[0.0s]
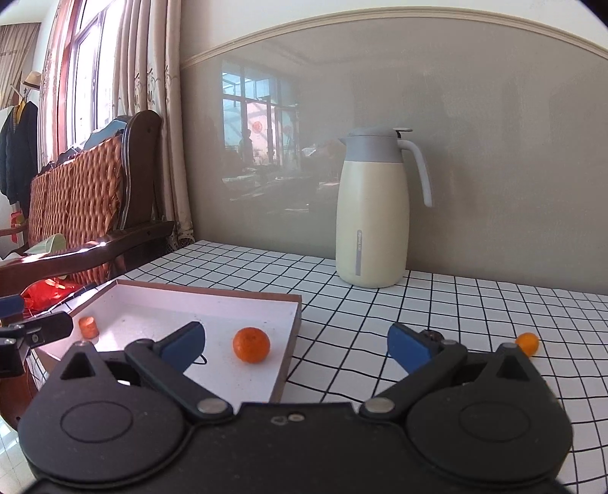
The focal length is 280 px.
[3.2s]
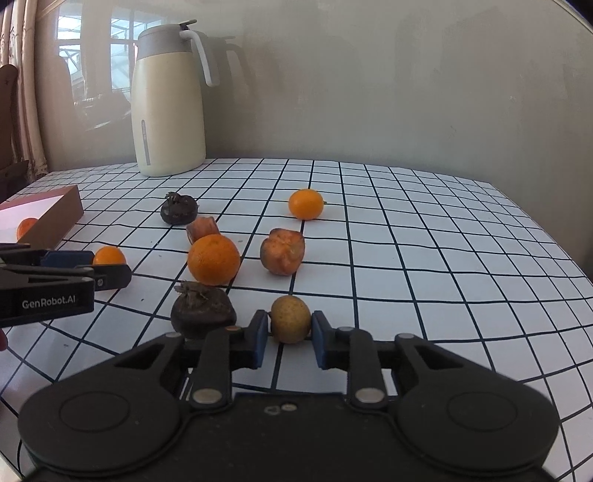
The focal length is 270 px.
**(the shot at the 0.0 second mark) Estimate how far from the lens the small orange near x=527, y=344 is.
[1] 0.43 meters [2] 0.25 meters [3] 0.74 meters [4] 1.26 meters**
2

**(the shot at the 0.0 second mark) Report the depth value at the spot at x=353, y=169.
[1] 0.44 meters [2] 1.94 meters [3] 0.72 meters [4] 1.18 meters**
1

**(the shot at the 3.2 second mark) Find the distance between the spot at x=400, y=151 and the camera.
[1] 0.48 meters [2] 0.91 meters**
1

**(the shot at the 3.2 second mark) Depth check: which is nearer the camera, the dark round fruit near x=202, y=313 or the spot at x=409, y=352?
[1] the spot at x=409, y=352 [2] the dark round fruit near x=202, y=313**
1

